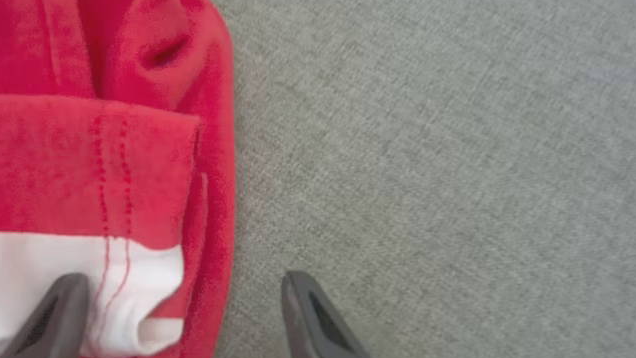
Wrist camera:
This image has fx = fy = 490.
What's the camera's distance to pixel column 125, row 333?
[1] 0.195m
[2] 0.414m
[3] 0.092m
[3] 0.092m
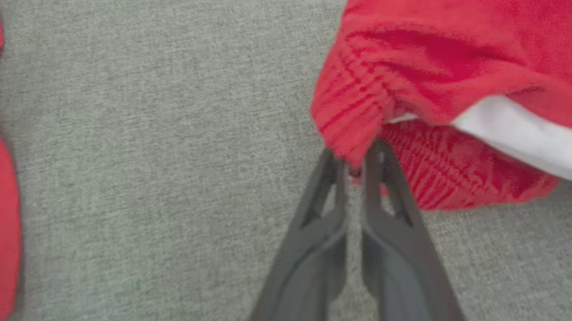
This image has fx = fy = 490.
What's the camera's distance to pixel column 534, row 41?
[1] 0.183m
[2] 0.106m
[2] 0.106m
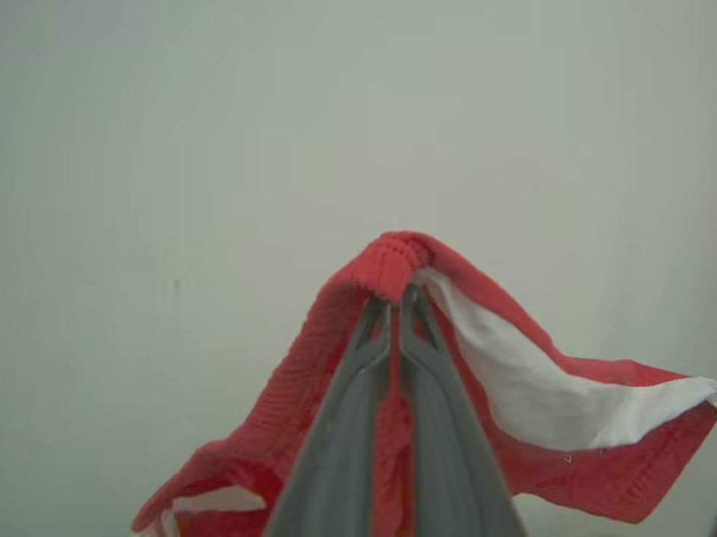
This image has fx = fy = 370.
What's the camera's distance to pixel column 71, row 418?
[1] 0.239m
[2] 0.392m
[2] 0.392m
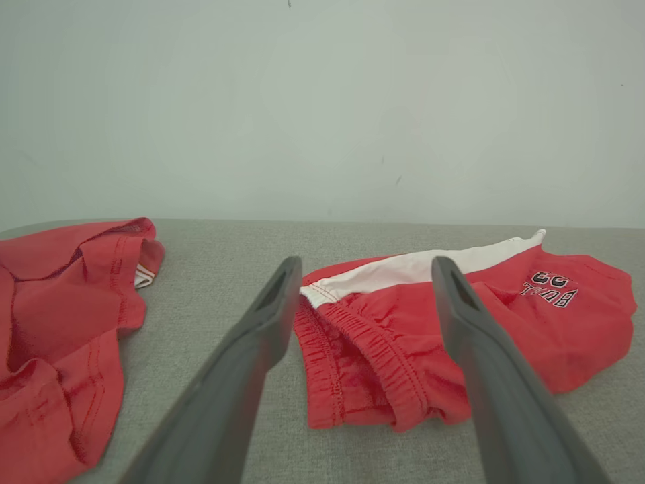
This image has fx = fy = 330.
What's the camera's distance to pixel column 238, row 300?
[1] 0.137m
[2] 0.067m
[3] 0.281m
[3] 0.281m
